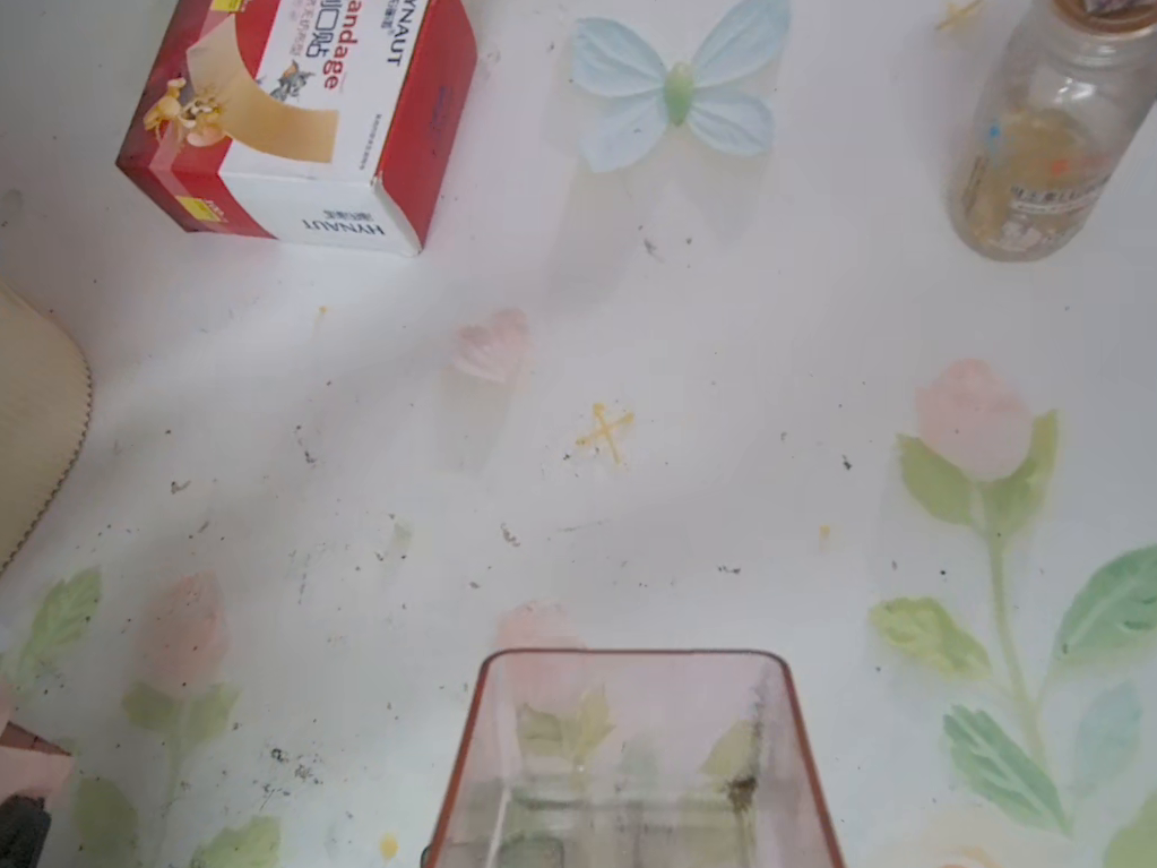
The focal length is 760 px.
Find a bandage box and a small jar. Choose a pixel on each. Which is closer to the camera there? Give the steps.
Bandage box: at (299, 112), depth ≈ 32.8 cm
Small jar: at (1075, 84), depth ≈ 23.0 cm
Comparison: 23.0 < 32.8
Closer to the camera: small jar
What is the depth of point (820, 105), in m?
0.335
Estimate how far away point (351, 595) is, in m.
0.318
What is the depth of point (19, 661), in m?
0.338
